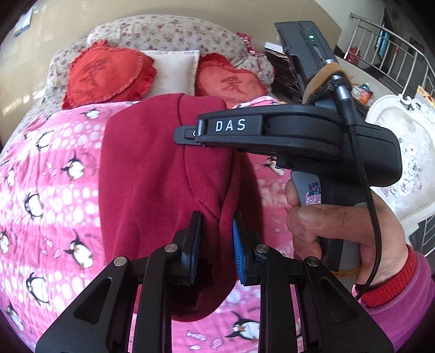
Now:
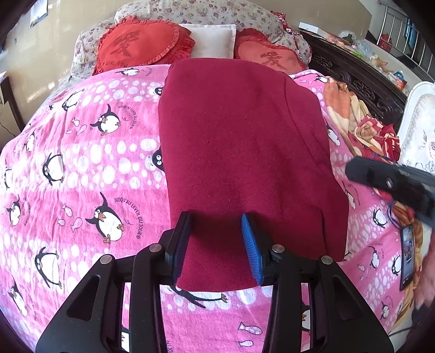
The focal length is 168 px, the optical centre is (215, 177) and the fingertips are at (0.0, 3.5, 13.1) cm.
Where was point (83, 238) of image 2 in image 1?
[63, 265]
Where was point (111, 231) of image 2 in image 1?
[84, 260]
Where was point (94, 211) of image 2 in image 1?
[69, 244]
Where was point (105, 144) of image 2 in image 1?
[74, 188]
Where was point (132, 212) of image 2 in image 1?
[98, 245]
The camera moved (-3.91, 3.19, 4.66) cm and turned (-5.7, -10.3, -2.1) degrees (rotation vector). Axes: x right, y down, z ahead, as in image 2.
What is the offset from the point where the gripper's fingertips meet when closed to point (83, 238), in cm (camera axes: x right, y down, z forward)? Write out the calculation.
Same point in image 1: (63, 265)
Lens distortion: too large to triangulate
Estimated depth ~ 14.0 cm
Right of the camera ~ -15.3 cm
Down from the camera ~ 7.1 cm
Offset = (right, down, depth) - fingertips = (-15.3, 7.1, 14.0) - (0.0, 3.5, 13.1) = (-15.3, 3.6, 0.9) cm
Is that point where the fingertips would close? no
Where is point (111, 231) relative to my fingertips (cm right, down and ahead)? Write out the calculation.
Same point in image 1: (84, 260)
Lens distortion: too large to triangulate
Estimated depth ~ 15.4 cm
Right of the camera ~ -11.5 cm
Down from the camera ~ 6.0 cm
Offset = (right, down, depth) - fingertips = (-11.5, 6.0, 15.4) - (0.0, 3.5, 13.1) = (-11.5, 2.5, 2.3) cm
Is that point where the fingertips would close? no
